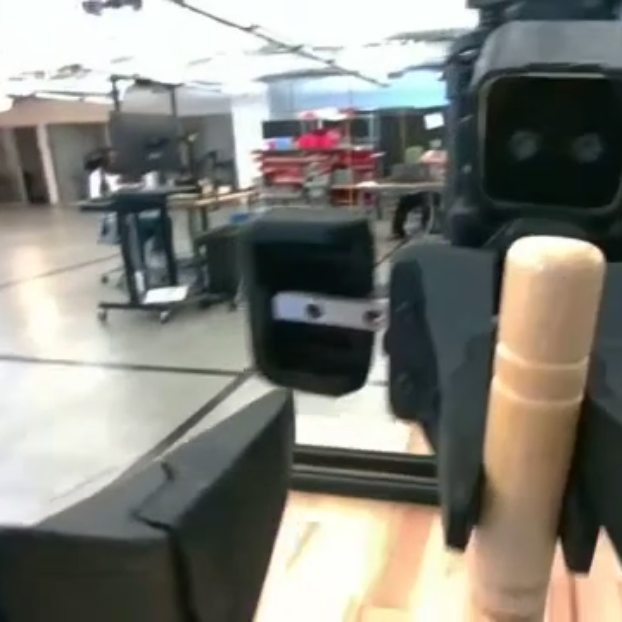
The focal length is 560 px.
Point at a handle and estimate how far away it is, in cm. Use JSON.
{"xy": [541, 415], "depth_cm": 9.9}
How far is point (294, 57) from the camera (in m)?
5.346
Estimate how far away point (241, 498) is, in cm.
7.8
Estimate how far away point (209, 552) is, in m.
0.068
